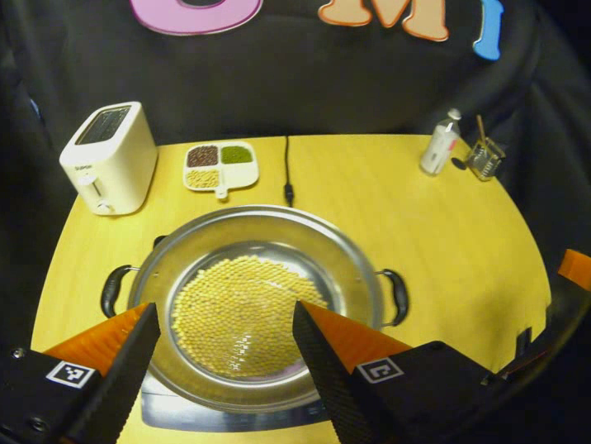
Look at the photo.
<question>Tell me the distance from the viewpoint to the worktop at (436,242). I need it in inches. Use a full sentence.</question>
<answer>The distance between the lens and the worktop at (436,242) is 19.2 in.</answer>
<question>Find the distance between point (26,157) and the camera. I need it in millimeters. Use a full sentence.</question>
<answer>The distance between the lens and point (26,157) is 346 mm.</answer>
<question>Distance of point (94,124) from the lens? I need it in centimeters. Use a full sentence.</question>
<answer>From the lens, point (94,124) is about 36.8 cm away.</answer>
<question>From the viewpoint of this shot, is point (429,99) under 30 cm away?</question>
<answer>No.</answer>
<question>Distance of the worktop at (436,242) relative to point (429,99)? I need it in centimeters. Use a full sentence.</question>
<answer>The distance of point (429,99) from the worktop at (436,242) is about 46.0 cm.</answer>
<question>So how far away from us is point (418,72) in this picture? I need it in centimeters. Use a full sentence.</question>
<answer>Measured from the camera, point (418,72) is 53.7 cm away.</answer>
